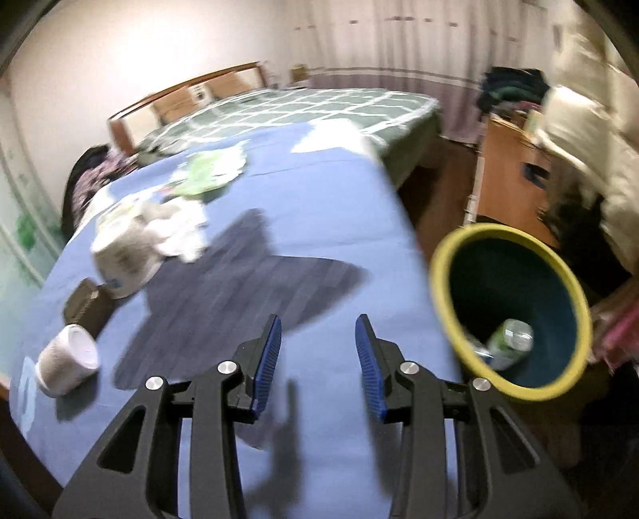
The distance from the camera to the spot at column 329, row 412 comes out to 118 mm.
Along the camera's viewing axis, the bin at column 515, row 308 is 286 mm out.
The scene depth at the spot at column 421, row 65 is 1844 mm.
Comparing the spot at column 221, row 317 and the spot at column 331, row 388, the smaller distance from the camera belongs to the spot at column 331, row 388.
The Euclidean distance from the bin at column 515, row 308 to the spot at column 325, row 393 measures 346 mm.
